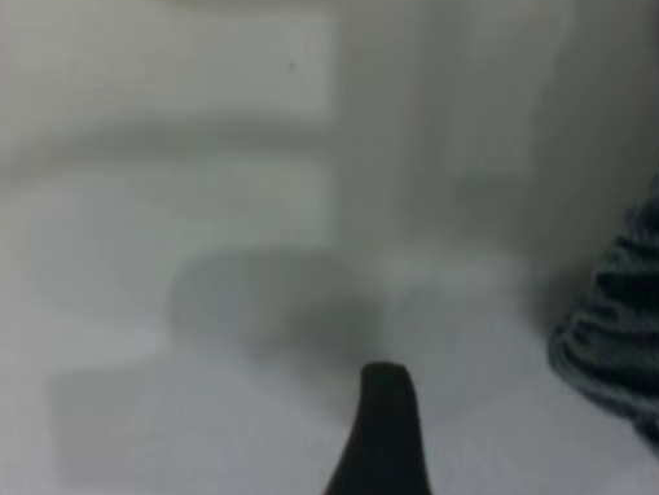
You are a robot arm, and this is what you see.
Operator: The spot at [91, 73] is how far from the camera?
Robot: It's 4 inches away.
Operator: Estimate how far the spot at [7, 421] lies from the spot at [187, 369] in the physical scene.
Robot: About 1 inch, straight-line.
Operator: What distance separates the spot at [356, 433] from the camera?
Robot: Approximately 4 inches.
Operator: Is the spot at [377, 481] or is the spot at [448, 478] the farther one from the camera?
Robot: I'd go with the spot at [448, 478].
Operator: I need to know: is the spot at [187, 369] over 8.9 inches from the camera? Yes or no?
Robot: no
Operator: What is the direct line distance between the spot at [91, 73] and the spot at [574, 473]?
Robot: Around 4 inches, point to point.
